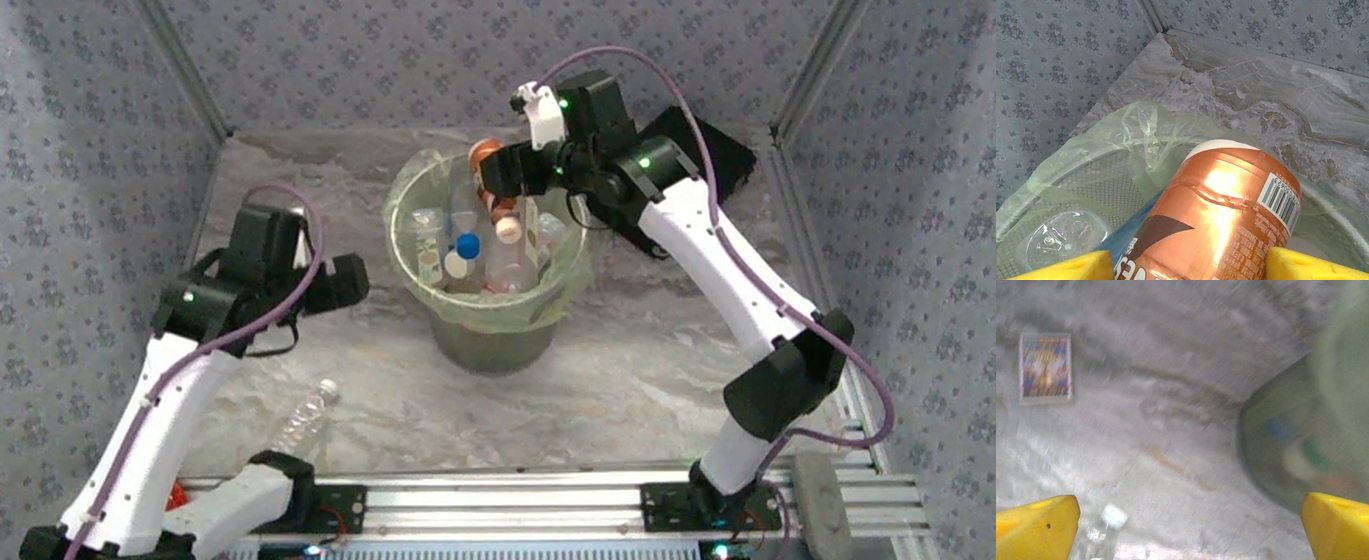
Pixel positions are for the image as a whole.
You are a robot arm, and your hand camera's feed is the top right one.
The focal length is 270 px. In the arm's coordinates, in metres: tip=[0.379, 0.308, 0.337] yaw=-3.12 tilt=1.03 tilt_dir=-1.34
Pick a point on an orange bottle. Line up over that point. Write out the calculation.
Orange bottle: at (1218, 230)
Where the gripper would land: (1188, 263)
Gap right in the picture ≈ 0.013 m
Gap up in the picture ≈ 0.008 m
Picture right, in the arm's axes = (cos(yaw), sin(yaw)) = (cos(-3.12), sin(-3.12)) = (-1.000, -0.022)
Picture up, in the arm's axes = (-sin(yaw), cos(yaw)) = (0.022, -1.000)
Move = gap right · picture right + gap up · picture up = 0.013 · (-1.000, -0.022) + 0.008 · (0.022, -1.000) = (-0.013, -0.008) m
Target = tip + move = (0.379, 0.308) + (-0.013, -0.008) = (0.366, 0.300) m
Distance to move = √((-0.013)² + (-0.008)²) = 0.015 m
Lined up before the move (within 0.02 m)? 0.015 < 0.02, so yes
